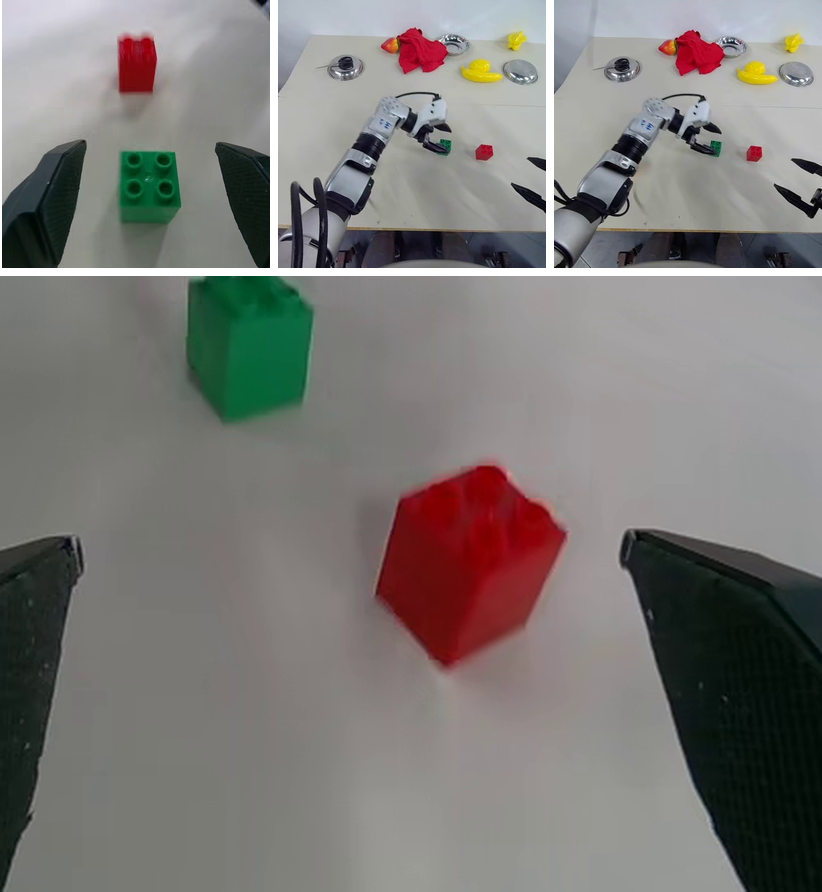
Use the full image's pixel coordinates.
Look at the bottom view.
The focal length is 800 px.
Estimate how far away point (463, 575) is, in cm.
19.2
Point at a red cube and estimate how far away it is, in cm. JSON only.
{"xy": [469, 563], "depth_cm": 18.9}
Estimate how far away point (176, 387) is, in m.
0.288
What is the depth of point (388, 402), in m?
0.295
